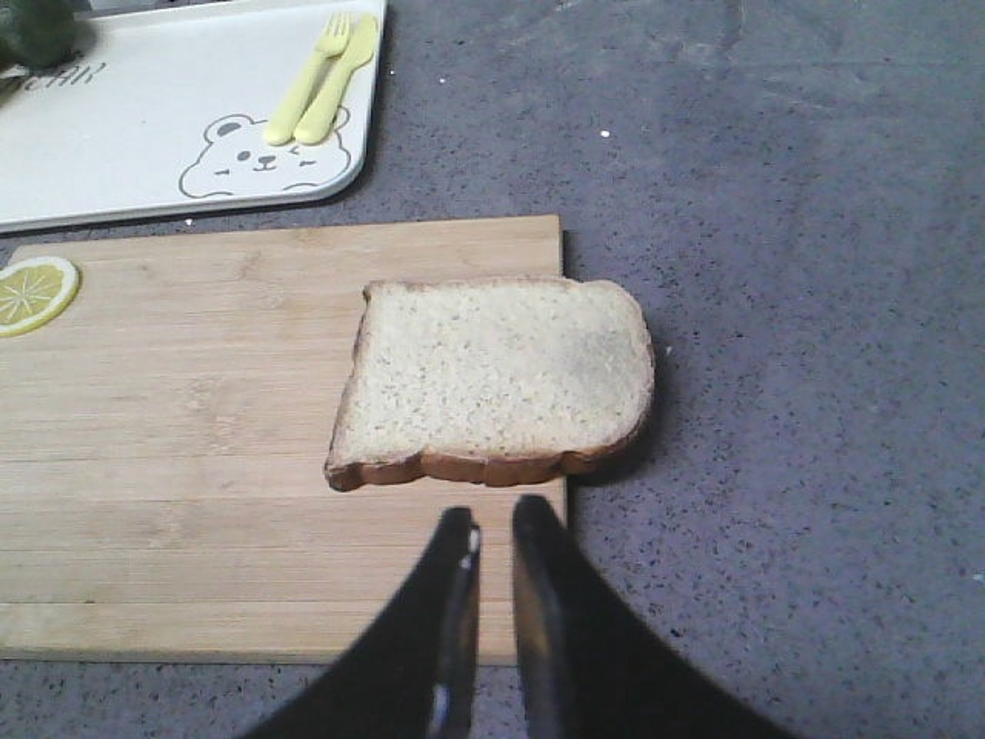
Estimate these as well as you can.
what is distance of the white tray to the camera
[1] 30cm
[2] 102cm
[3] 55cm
3
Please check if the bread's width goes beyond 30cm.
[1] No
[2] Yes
1
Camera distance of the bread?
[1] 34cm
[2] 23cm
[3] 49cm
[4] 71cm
1
